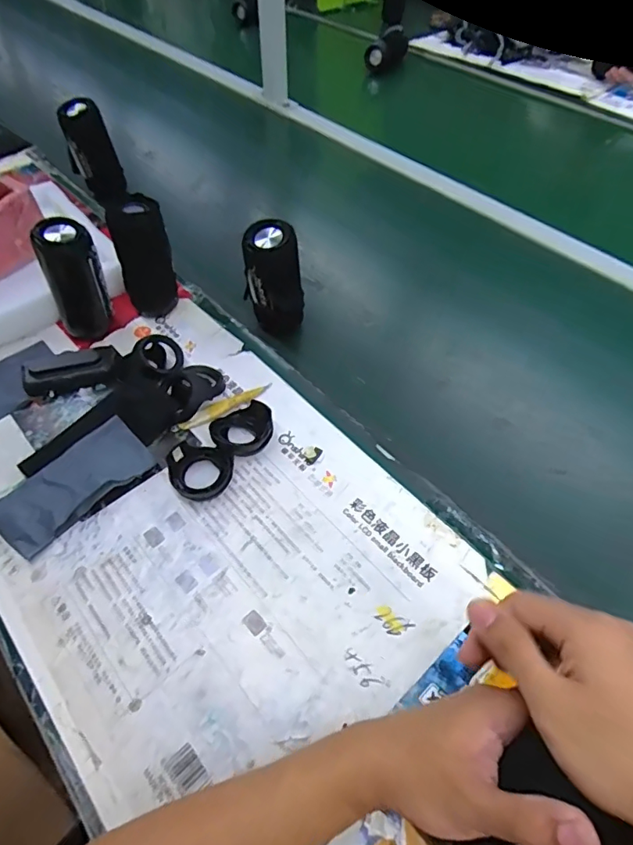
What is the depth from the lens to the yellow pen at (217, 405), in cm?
58.2
